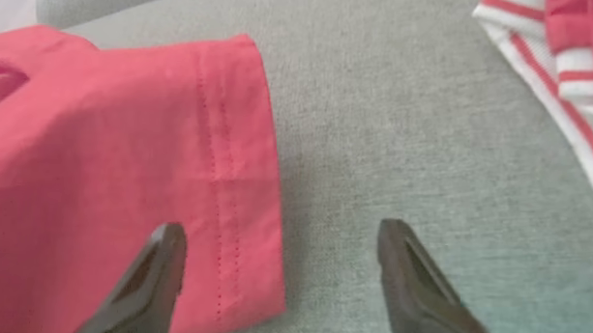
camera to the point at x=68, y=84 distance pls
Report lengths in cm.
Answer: 14 centimetres
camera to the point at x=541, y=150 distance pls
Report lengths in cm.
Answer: 15 centimetres
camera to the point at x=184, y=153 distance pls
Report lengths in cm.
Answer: 13 centimetres
